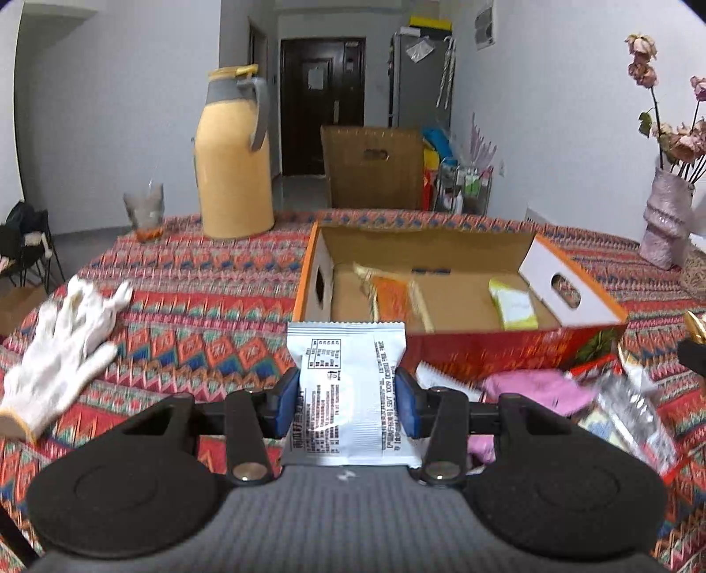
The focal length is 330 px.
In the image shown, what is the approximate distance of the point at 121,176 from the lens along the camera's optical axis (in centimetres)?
245.2

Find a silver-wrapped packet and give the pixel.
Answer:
(631, 414)

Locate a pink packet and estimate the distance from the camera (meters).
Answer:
(536, 387), 0.212 meters

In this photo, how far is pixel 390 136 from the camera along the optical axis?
113.8cm

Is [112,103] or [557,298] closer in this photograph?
[557,298]

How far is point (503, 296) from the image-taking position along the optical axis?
36.9 cm

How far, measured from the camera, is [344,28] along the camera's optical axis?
3495mm

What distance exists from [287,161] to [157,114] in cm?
253.1

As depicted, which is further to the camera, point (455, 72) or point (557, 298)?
point (455, 72)

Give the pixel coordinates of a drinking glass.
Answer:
[143, 212]

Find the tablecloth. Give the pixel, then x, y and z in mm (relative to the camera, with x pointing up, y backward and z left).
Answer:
[212, 326], at (-36, -345, 151)

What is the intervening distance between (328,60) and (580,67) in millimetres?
3988

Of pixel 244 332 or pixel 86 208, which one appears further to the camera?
pixel 86 208

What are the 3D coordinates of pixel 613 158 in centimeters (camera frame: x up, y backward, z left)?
(48.5, -81.2, -94.9)

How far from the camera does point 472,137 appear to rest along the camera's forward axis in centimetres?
218.5

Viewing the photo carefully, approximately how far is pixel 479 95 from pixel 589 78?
1.29 meters

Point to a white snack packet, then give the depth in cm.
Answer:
(348, 387), 13.7 cm

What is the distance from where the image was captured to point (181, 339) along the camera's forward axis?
32.3cm

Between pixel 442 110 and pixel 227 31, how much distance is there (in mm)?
2084

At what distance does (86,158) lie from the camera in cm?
229.7

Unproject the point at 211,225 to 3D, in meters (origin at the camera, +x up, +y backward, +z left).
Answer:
(0.127, -0.558, 0.250)

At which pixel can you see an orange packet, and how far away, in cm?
(392,297), 35.9 cm

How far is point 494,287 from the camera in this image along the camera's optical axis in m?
0.39
